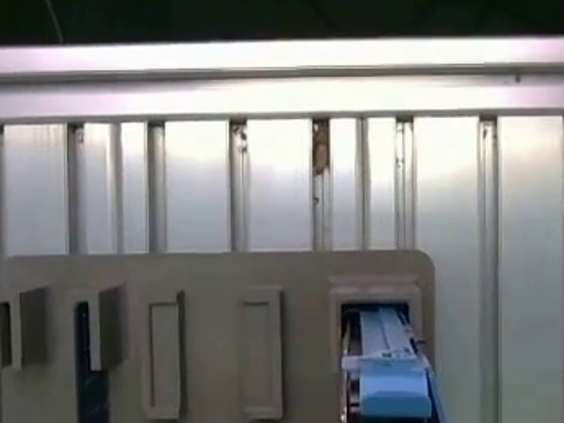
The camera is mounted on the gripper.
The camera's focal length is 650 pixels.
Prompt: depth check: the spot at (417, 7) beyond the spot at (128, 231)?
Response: yep

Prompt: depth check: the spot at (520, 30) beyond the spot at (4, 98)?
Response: yep

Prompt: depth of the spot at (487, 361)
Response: 302 millimeters or so.

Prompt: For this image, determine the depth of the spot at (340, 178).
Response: Roughly 310 millimeters.

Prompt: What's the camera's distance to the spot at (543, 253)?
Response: Roughly 297 millimeters from the viewpoint.

